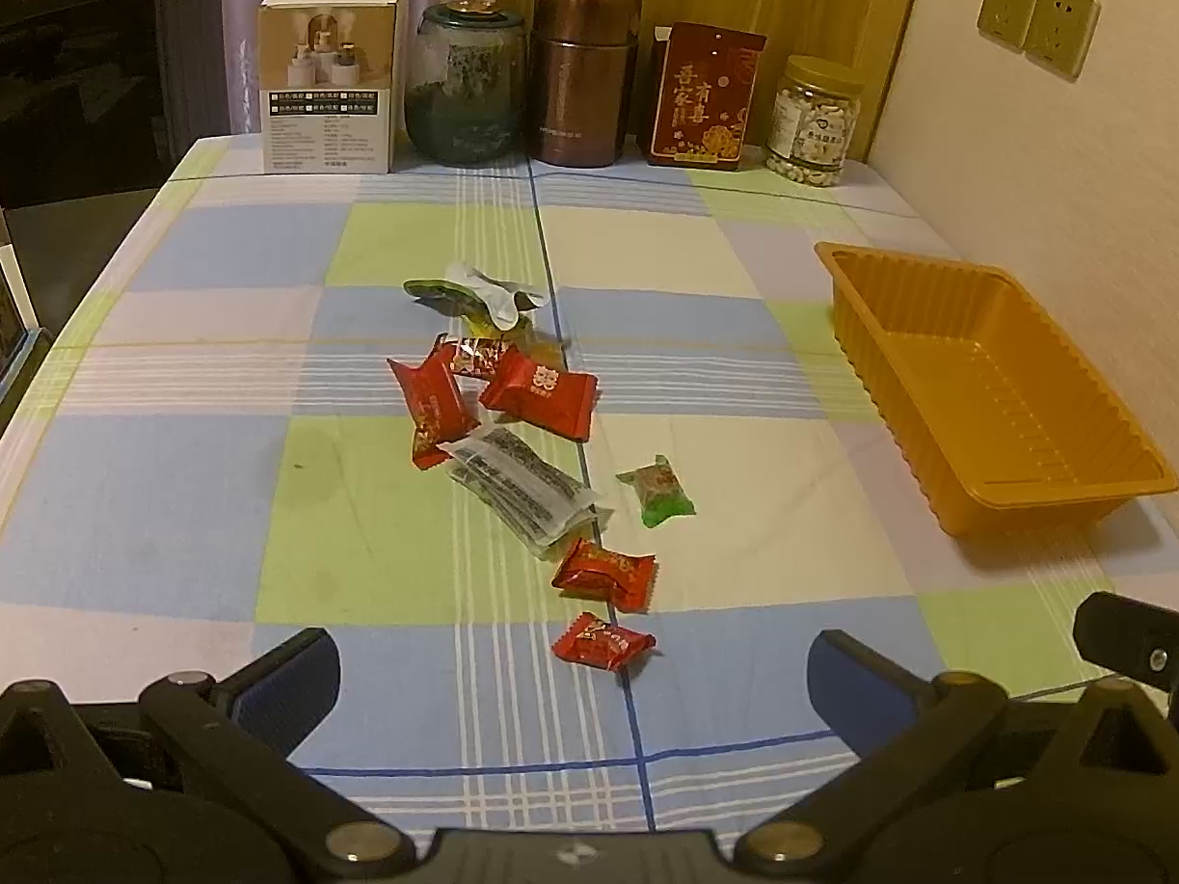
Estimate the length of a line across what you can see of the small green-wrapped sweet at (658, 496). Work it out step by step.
True size ≈ 3.3 cm
Endpoints: (641, 466), (670, 518)
Size in the image = sqrt((670 - 641)^2 + (518 - 466)^2) = 60 px
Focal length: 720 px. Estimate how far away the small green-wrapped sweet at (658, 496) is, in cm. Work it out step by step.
Depth = focal length * true size / size in the image = 720 * 3.3 / 60 = 39.6 cm
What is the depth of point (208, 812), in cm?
5.9
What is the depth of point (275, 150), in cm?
63.1
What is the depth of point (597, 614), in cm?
34.8
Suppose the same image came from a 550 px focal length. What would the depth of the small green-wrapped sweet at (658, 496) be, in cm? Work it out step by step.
Depth = focal length * true size / size in the image = 550 * 3.3 / 60 = 30.2 cm
